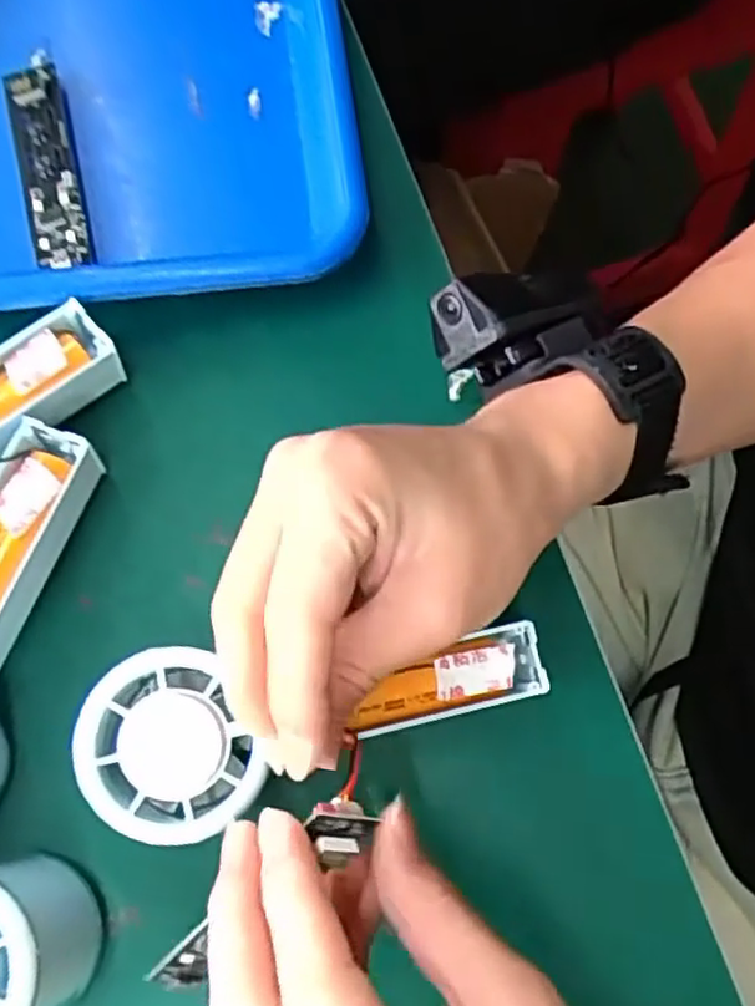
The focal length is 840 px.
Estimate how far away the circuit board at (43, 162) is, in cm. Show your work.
Opposite edges: (32, 59), (71, 269)
Real size: about 8.6 cm
Apparent size = sqrt((71 - 32)^2 + (269 - 59)^2) = 214 px
Distance = focal length * real size / apparent size = 840 * 8.6 / 214 = 33.8 cm
